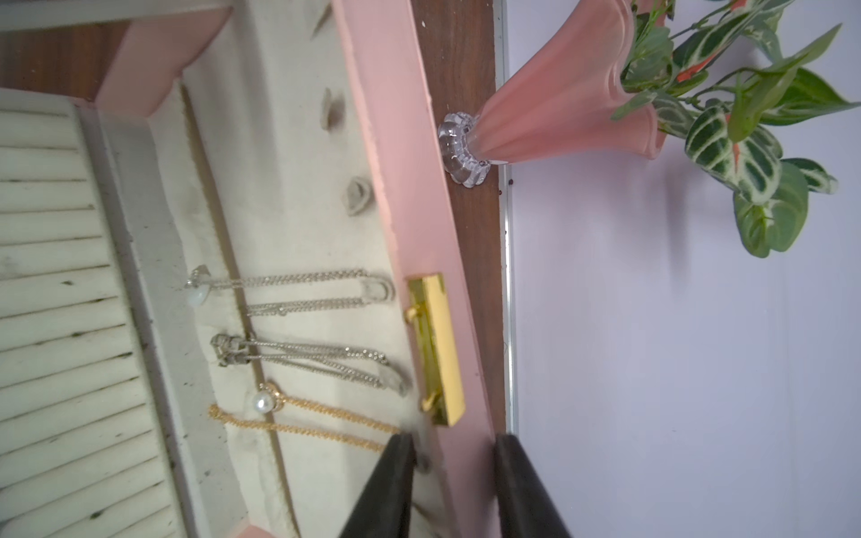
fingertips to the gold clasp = 0.1 cm left / 3.9 cm up / 0.5 cm back.
